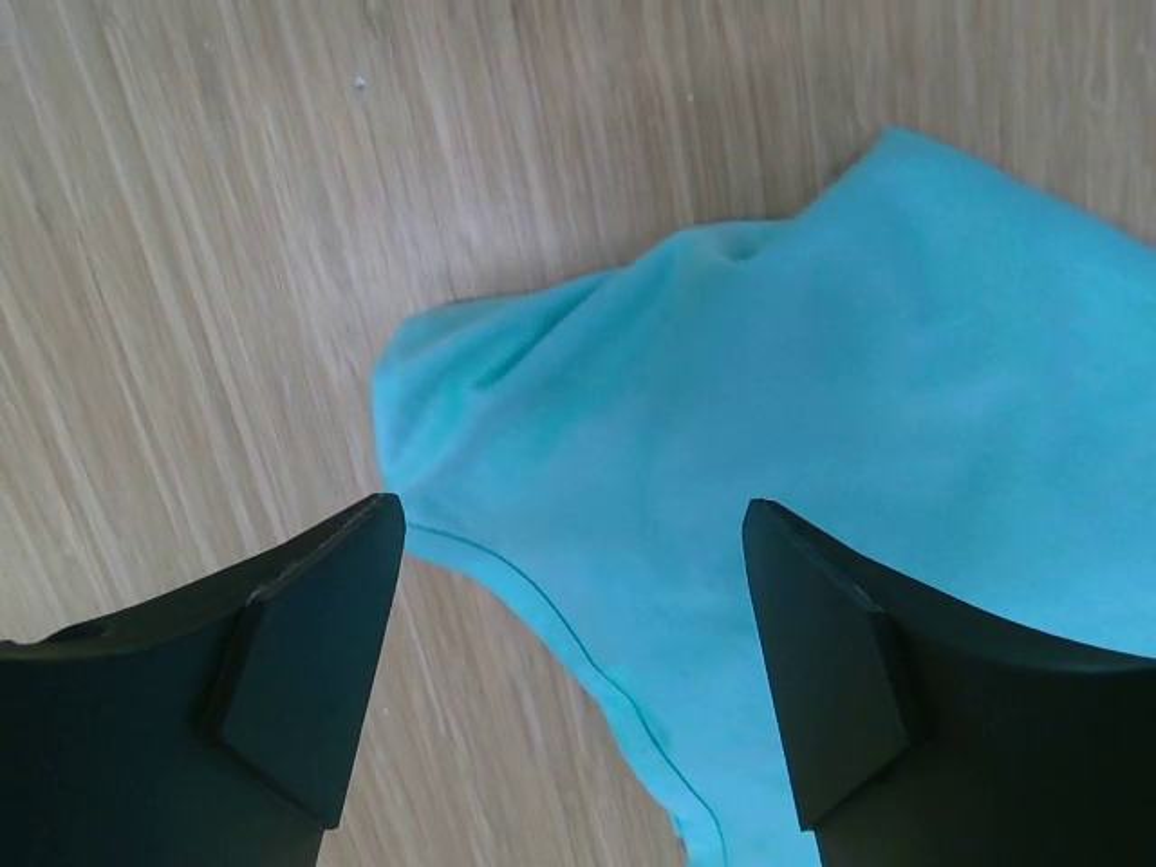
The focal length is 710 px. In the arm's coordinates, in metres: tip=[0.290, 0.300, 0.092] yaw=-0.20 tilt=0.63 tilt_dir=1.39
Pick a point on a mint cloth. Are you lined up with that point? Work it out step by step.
Mint cloth: pixel (913, 362)
Going straight down, the gripper lands at: (572, 449)
Offset right in the picture ≈ 0.090 m
Offset up in the picture ≈ 0.027 m
Picture right, in the arm's axes = (cos(yaw), sin(yaw)) = (cos(-0.20), sin(-0.20)) = (0.980, -0.199)
Picture up, in the arm's axes = (-sin(yaw), cos(yaw)) = (0.199, 0.980)
Move = offset right × picture right + offset up × picture up = 0.090 × (0.980, -0.199) + 0.027 × (0.199, 0.980) = (0.094, 0.009) m
Goal = tip + move = (0.290, 0.300) + (0.094, 0.009) = (0.384, 0.309) m
Length of the move = √(0.094² + 0.009²) = 0.094 m
Lined up (within 0.02 m)? 0.094 ≥ 0.02, so no
